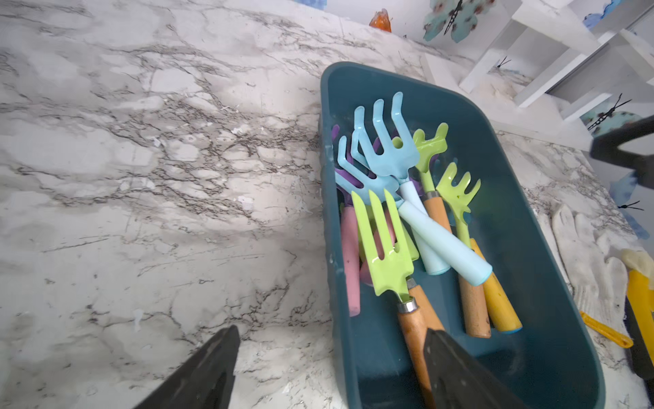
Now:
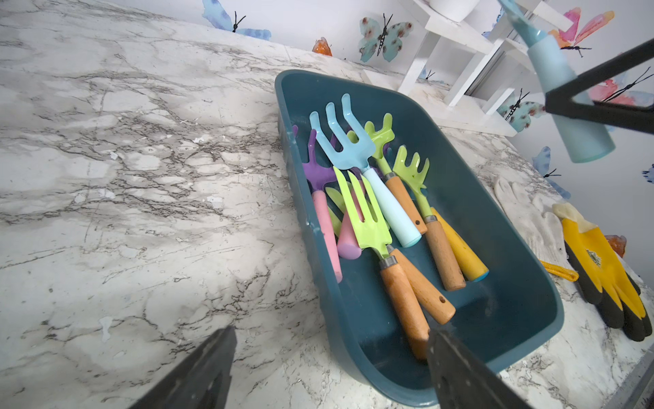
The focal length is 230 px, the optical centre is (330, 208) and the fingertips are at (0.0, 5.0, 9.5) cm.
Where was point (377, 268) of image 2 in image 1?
[395, 311]
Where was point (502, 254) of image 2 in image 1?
[542, 308]
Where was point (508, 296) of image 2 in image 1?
[539, 356]
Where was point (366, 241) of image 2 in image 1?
[384, 280]
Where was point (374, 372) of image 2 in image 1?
out of view
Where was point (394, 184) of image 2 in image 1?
[433, 206]
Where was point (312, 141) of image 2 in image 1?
[353, 142]
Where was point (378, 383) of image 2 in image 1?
out of view
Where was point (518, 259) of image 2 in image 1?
[560, 317]
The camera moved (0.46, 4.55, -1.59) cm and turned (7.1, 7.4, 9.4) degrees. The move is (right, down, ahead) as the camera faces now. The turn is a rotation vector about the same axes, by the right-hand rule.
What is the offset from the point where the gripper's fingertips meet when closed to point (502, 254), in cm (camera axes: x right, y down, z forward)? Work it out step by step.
Match in image 1: (542, 308)
Lens distortion: small
Without the rotation = (542, 308) rotated by (-7.1, -7.4, -9.4) degrees = (516, 298)
Shift in y = 298 − 254 = 44 px
Pixels from centre = 298 − 208 = 90 px
Depth = (focal length × move down − pixels from centre × move ahead) / shift = (230 × 4.55 − 90 × (-1.59)) / 44 = (1046.5 − (-143.1)) / 44 = 1189.6 / 44 = 27.0 cm
Right of the camera ≈ 20.3 cm
Down from the camera ≈ 5.1 cm
Offset = (right, down, depth) − fingertips = (20.3, 5.1, 27.0) − (0.0, 5.0, 9.5) = (20.3, 0.1, 17.5) cm
Between the fingers? no
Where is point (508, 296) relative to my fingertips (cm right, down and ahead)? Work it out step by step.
Match in image 1: (539, 356)
Lens distortion: small
Without the rotation = (539, 356) rotated by (-7.1, -7.4, -9.4) degrees = (525, 346)
Shift in y = 346 − 296 = 50 px
Pixels from centre = 346 − 208 = 138 px
Depth = (focal length × move down − pixels from centre × move ahead) / shift = (230 × 4.55 − 138 × (-1.59)) / 50 = (1046.5 − (-219.42)) / 50 = 1265.92 / 50 = 25.3 cm
Right of the camera ≈ 19.7 cm
Down from the camera ≈ 9.1 cm
Offset = (right, down, depth) − fingertips = (19.7, 9.1, 25.3) − (0.0, 5.0, 9.5) = (19.7, 4.1, 15.8) cm
Between the fingers? no
